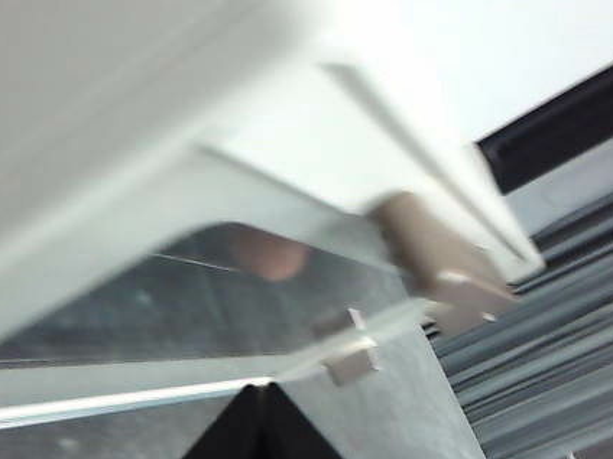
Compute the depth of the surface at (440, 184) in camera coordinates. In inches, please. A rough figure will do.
7
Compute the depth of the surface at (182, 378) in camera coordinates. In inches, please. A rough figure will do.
12
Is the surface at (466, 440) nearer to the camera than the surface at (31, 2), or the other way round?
surface at (31, 2)
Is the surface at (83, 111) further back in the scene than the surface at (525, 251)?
No
